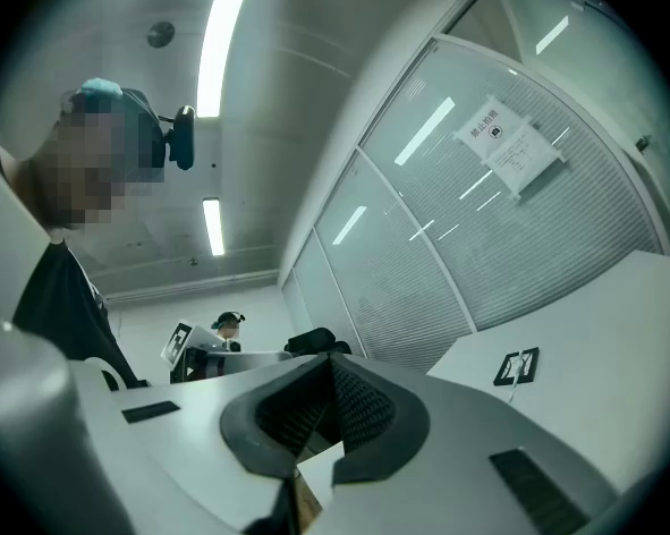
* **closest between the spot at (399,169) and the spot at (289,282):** The spot at (399,169).
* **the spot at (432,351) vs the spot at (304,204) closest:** The spot at (432,351).
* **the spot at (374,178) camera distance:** 1.26 m.
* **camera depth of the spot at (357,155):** 1.37 m.
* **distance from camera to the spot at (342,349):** 1.18 m.
